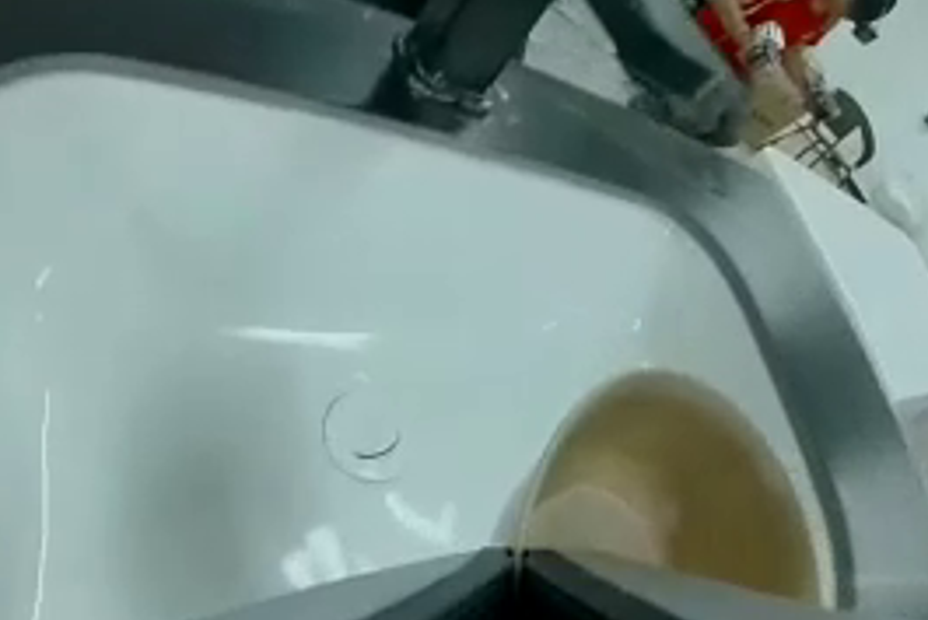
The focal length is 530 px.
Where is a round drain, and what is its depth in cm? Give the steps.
Position in the image: (362, 432)
Opposite edges: (362, 387), (362, 478)
Span in pixels = 478 - 387 = 91 px
Real span ≈ 5.4 cm
Depth = focal length × real span / span in pixels = 530 × 5.4 / 91 = 31.5 cm
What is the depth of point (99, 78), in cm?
17.2
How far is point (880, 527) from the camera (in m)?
0.299
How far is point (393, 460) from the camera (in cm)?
30.1
